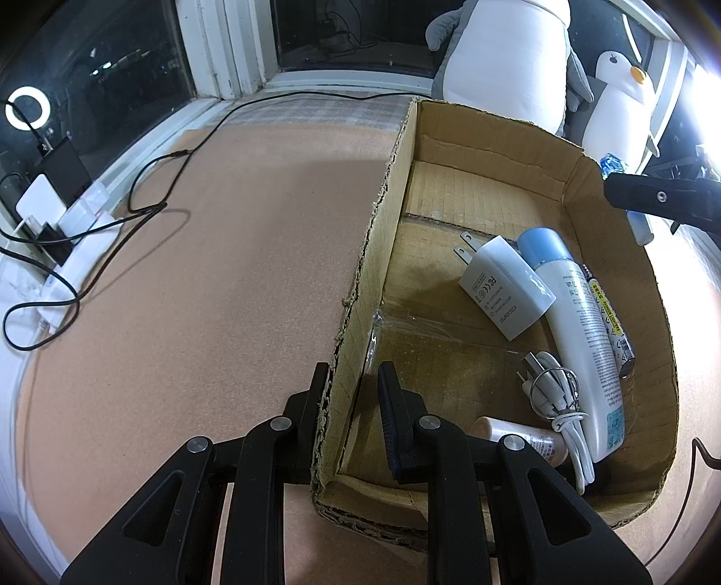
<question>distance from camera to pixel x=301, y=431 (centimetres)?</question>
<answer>7.6 cm</answer>
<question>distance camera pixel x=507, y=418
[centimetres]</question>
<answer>11.3 cm</answer>
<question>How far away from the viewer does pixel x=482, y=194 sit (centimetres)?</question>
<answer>19.7 cm</answer>
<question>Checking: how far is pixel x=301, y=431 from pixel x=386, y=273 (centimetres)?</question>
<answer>10.3 cm</answer>
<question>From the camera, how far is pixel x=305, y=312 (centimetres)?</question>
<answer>15.2 cm</answer>
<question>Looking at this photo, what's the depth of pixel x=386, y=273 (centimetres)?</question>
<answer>15.6 cm</answer>
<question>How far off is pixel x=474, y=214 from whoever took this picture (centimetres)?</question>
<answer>18.4 cm</answer>
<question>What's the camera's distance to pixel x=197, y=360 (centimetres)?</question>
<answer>13.7 cm</answer>
